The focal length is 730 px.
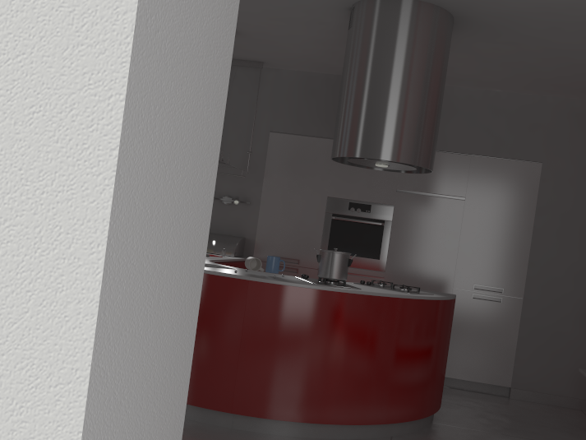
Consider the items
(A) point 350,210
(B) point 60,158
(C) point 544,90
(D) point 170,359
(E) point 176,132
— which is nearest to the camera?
(B) point 60,158

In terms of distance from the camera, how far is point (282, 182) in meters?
6.58

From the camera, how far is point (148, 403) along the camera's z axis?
0.83 meters

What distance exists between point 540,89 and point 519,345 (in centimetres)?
216

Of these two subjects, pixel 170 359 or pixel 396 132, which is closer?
pixel 170 359

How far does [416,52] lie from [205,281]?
1.81 metres

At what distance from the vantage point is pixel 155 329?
0.82 m

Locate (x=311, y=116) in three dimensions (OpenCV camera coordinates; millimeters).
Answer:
(171, -923, 6554)

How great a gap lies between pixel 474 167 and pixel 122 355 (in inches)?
229

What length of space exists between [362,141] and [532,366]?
2970 millimetres

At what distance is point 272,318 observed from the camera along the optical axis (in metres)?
4.11

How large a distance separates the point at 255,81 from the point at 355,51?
2374mm

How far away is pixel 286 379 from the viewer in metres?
4.10

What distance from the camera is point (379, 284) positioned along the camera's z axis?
15.8 feet

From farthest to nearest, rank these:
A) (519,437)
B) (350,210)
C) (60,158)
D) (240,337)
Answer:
(350,210) > (519,437) > (240,337) > (60,158)

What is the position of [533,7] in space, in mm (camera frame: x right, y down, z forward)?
(1362, -1198, 4118)

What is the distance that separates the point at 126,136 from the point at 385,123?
3.68 m

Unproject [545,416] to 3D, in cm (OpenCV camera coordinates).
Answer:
(197, 153, 555)

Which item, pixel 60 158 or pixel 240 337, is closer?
pixel 60 158

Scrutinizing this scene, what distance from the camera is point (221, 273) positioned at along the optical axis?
13.7 feet

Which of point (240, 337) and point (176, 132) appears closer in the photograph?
point (176, 132)

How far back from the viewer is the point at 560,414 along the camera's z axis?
5719 millimetres

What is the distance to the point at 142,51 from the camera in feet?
2.30
